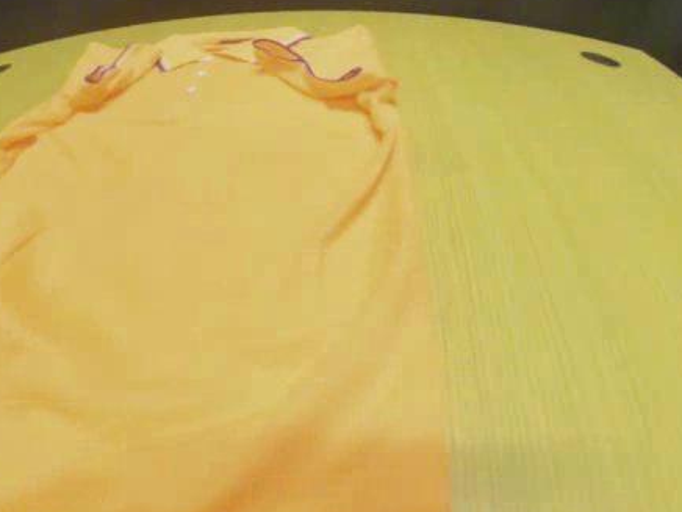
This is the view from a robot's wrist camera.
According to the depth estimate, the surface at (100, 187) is 0.284 metres from the camera.
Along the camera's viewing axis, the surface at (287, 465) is 0.151 metres out.
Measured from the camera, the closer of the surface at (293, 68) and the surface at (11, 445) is the surface at (11, 445).
